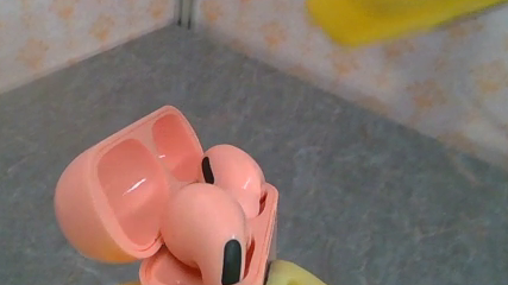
which direction does the salmon-pink earbud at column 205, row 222 need to be dragged to reach the salmon-pink charging case at column 115, row 190, right or left?
A. left
B. right
A
Can you confirm whether the salmon-pink earbud is narrower than 30 mm?
A. Yes
B. No
A
